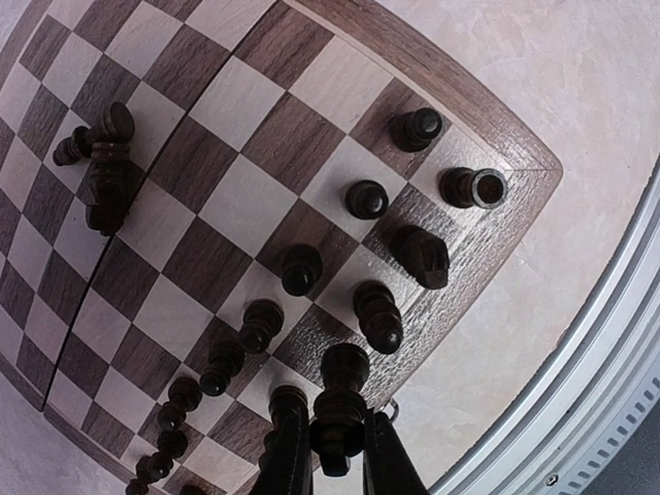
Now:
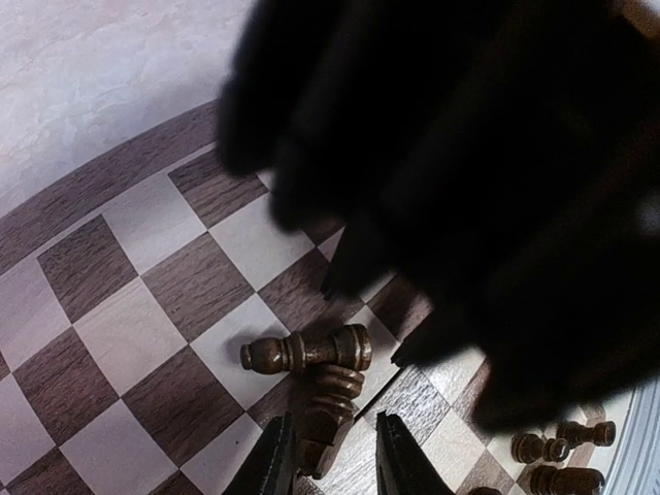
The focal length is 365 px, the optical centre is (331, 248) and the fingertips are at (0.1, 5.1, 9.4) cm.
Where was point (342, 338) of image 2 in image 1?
[97, 120]
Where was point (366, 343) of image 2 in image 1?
[108, 118]
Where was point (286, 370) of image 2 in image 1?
[81, 157]
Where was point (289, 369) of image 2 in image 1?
[80, 156]
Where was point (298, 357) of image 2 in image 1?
[83, 145]
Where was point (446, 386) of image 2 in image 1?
[228, 132]
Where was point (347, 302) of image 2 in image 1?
[126, 85]
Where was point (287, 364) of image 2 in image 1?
[74, 153]
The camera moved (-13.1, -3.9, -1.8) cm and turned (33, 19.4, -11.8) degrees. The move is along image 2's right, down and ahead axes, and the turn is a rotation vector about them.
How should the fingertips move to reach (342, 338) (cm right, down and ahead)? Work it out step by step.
Same point in image 1: (97, 120)
Lens distortion: too large to triangulate
Estimated depth: about 11.9 cm
Right of the camera = (x - centre x) * depth / focal length = (342 - 331) * 11.9 / 365 = 0.4 cm
Down from the camera = (y - centre y) * depth / focal length = (338 - 248) * 11.9 / 365 = 2.9 cm
Offset = (right, down, depth) - fingertips = (0.4, 2.9, 11.9) - (0.1, 5.1, 9.4) = (0.3, -2.2, 2.5) cm
Would closing now pinch that exact spot? no
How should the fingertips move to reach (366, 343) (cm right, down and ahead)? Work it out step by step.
Same point in image 1: (108, 118)
Lens distortion: too large to triangulate
Estimated depth: about 11.8 cm
Right of the camera = (x - centre x) * depth / focal length = (366 - 331) * 11.8 / 365 = 1.1 cm
Down from the camera = (y - centre y) * depth / focal length = (343 - 248) * 11.8 / 365 = 3.1 cm
Offset = (right, down, depth) - fingertips = (1.1, 3.1, 11.8) - (0.1, 5.1, 9.4) = (1.0, -2.0, 2.4) cm
Would closing now pinch that exact spot? no
